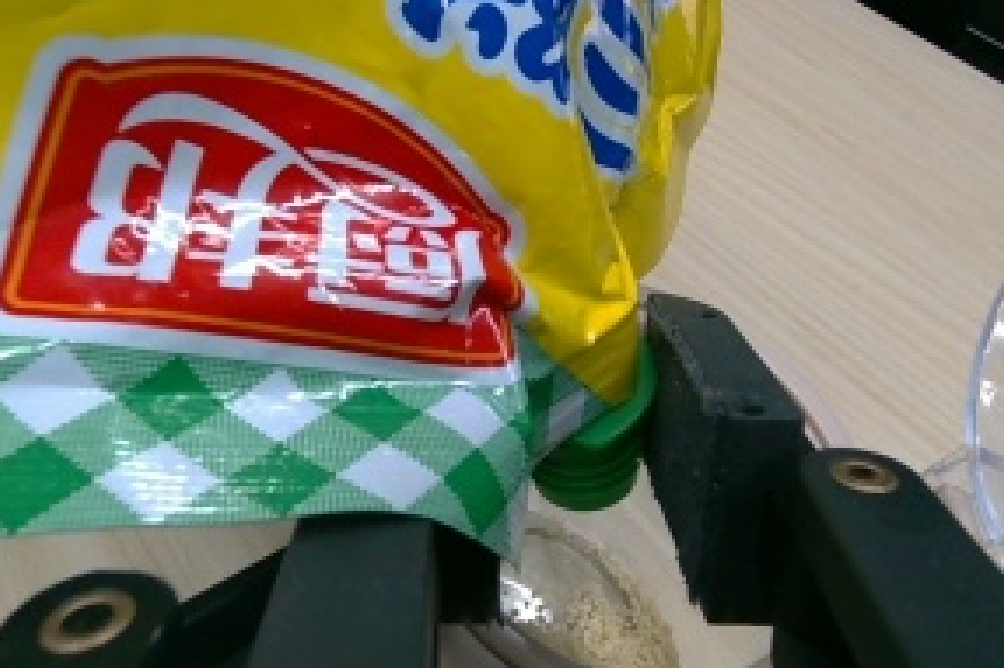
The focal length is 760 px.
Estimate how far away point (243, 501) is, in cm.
5.9
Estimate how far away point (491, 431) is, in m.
0.07
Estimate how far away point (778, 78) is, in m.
0.41
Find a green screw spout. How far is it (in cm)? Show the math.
Position in the image: (592, 452)
Edge pixels: (561, 505), (657, 389)
Size in pixels = √((657 - 561)² + (505 - 389)²) = 151 px
True size ≈ 1.9 cm
Depth = focal length × true size / size in pixels = 760 × 1.9 / 151 = 9.6 cm
